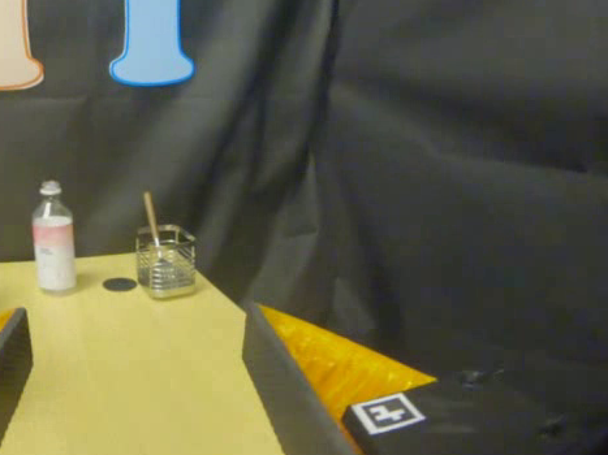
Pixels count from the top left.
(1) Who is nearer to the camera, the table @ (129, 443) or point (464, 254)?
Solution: Should be the table @ (129, 443).
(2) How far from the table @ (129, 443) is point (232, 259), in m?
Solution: ~0.624 m
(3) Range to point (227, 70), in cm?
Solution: Close to 71.3 cm.
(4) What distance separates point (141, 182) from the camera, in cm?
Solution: Maybe 69.7 cm.
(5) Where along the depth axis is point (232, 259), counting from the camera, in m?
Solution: Maybe 0.903 m.
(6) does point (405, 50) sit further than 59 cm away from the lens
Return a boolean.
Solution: True
